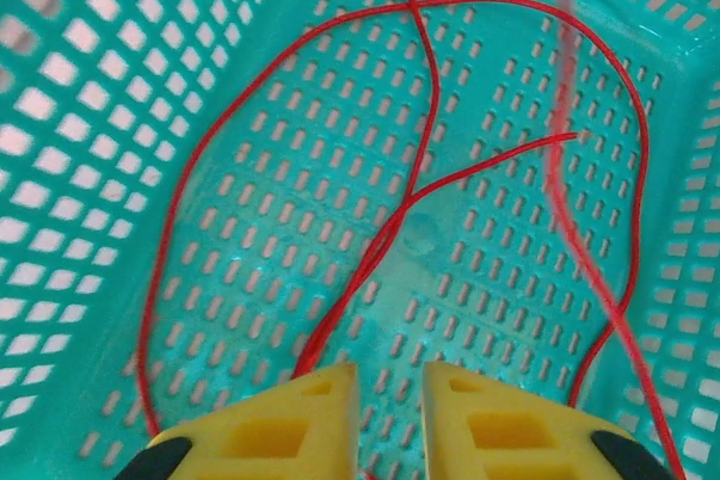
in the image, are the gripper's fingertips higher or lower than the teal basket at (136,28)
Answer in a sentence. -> In the image, the gripper's fingertips appear lower than the teal basket at (136,28).
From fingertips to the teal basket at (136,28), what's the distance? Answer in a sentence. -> The gap between the jaw tips and the teal basket at (136,28) is about 4.8 in.
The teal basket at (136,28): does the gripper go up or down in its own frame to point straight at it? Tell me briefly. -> Go up.
